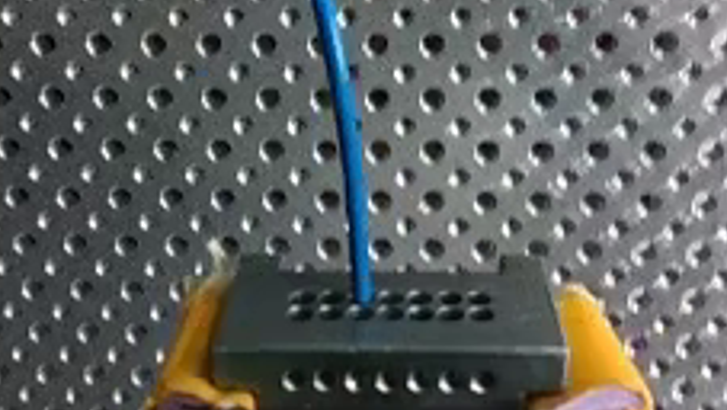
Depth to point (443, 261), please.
0.374 metres

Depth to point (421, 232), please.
0.370 metres

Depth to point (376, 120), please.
0.352 metres

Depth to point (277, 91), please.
0.351 metres

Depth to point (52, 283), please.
0.392 metres

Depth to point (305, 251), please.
0.377 metres

